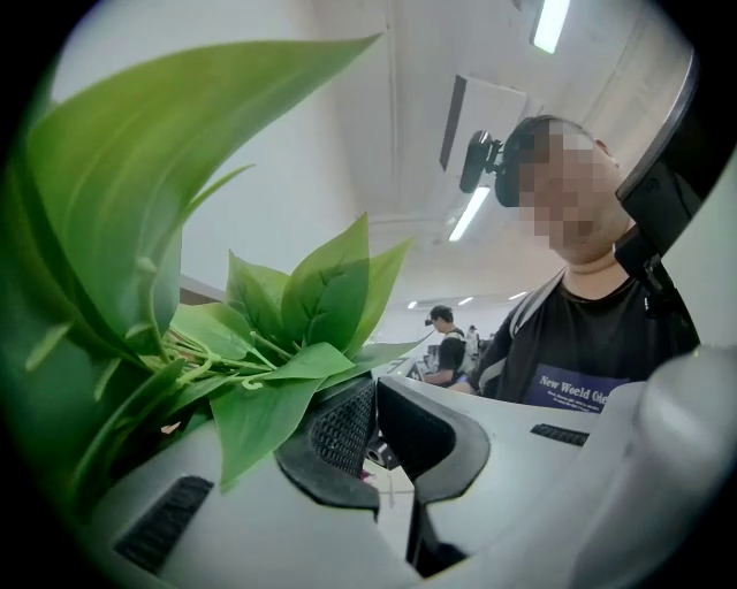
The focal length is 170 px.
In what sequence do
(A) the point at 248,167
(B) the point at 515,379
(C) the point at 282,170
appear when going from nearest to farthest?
1. (B) the point at 515,379
2. (A) the point at 248,167
3. (C) the point at 282,170

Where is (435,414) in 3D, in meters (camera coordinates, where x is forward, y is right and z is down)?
(0.063, 0.026, 0.052)

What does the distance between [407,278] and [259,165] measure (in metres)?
3.637

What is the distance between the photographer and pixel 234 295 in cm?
11.1

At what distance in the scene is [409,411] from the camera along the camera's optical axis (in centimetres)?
7.6

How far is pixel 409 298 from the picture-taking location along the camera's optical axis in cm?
379.5

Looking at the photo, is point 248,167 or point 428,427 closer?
point 428,427

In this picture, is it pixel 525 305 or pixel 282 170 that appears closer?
pixel 525 305

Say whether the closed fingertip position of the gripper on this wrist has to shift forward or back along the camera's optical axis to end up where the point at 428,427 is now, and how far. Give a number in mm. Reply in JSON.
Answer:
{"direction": "back", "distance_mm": 45}

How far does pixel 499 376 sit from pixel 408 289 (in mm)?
3583

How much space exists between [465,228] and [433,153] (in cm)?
130.2

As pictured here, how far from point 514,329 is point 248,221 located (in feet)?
1.967

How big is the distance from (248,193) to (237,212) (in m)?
0.064

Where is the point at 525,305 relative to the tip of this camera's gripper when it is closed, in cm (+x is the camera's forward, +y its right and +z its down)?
(16.4, 28.0, -3.1)

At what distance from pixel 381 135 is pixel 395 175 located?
0.538 metres

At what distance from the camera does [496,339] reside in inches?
12.48

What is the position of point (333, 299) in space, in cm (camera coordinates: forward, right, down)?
(10.2, -2.5, 0.4)

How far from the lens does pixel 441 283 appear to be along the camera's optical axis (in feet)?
12.782

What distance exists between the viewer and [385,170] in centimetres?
176.4

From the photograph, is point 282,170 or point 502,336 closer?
point 502,336

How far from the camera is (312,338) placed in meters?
0.108

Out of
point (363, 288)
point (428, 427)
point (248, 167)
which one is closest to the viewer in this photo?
point (428, 427)

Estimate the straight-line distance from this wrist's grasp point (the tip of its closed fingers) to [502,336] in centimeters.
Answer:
31.9

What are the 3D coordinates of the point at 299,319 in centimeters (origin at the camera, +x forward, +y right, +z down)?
(10.7, -4.9, 1.7)

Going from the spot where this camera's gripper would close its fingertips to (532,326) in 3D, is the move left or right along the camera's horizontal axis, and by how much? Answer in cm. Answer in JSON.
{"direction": "right", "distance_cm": 25.7}

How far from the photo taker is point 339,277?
101 millimetres

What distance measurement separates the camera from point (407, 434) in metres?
0.076
